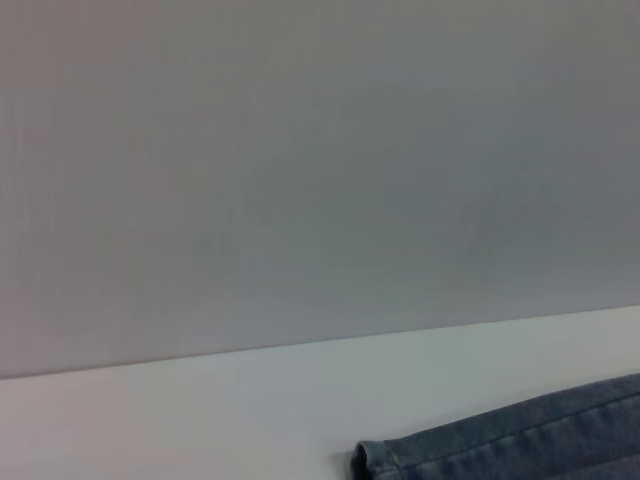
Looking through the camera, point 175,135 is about 25.6 centimetres away.
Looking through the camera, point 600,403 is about 34.6 centimetres away.
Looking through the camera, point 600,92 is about 31.2 centimetres away.
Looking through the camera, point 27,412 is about 29.1 centimetres away.
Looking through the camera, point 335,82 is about 26.3 centimetres away.
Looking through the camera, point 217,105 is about 25.3 centimetres away.
